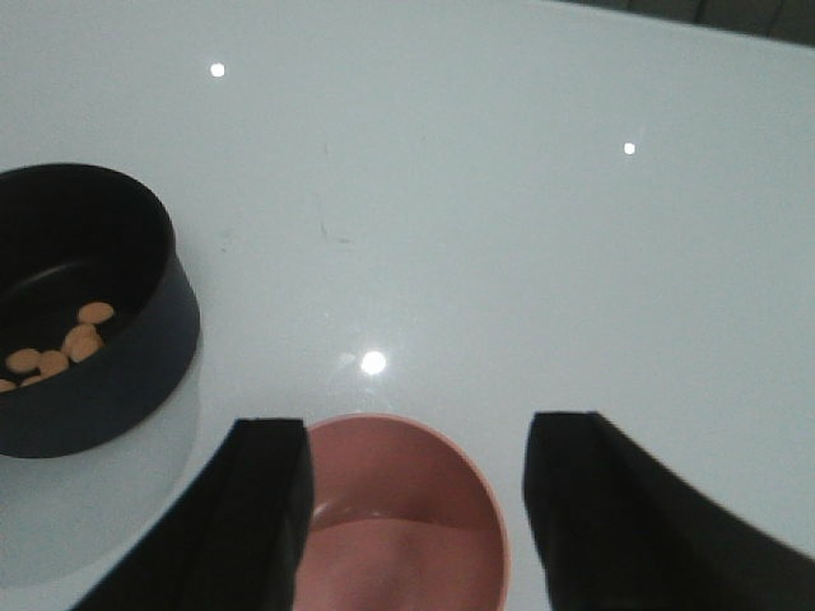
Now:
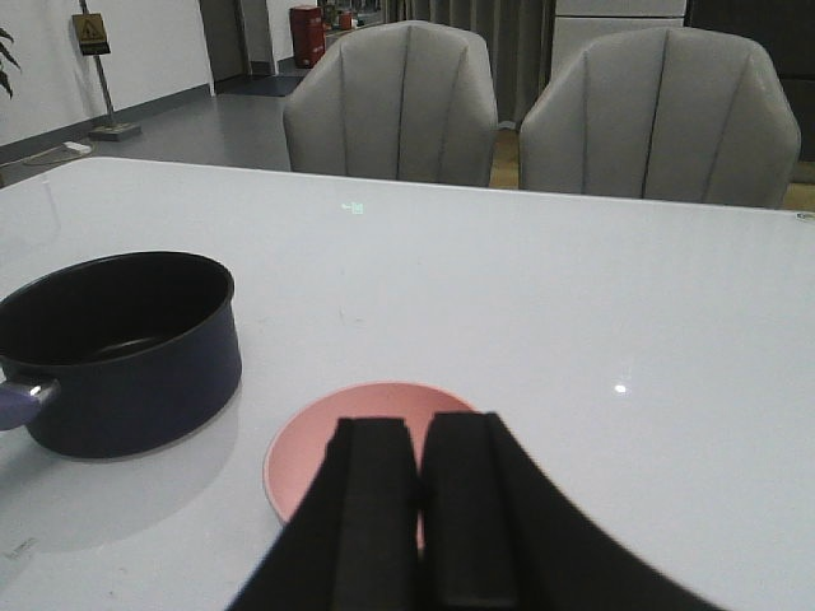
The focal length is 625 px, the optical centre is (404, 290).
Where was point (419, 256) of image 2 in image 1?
[417, 124]
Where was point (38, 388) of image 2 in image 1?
out of view
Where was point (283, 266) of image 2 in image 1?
[246, 136]
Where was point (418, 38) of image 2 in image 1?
out of view
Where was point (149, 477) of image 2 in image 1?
[98, 486]
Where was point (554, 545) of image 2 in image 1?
on the gripper
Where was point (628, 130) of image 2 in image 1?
out of view
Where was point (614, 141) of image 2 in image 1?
out of view
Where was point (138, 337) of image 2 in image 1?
[69, 264]
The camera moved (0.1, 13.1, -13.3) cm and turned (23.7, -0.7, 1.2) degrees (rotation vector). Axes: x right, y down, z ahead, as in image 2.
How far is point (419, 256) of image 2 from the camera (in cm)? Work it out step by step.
In image 1: (417, 124)
Lens distortion: small
Corrected for the turn = (417, 124) rotated by (-23.7, 0.7, -1.2) degrees = (424, 387)
Disparity in y = 387 - 256 = 131 px
Pixels from centre = 387 - 290 = 97 px
Depth = (focal length * move down - pixels from centre * move ahead) / disparity = (625 * 13.1 - 97 * (-13.3)) / 131 = (8187.5 - (-1290.1)) / 131 = 9477.6 / 131 = 72.3 cm
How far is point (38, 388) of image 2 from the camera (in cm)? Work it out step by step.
In image 1: out of view, so can't triangulate
Depth by eye: about 38.7 cm
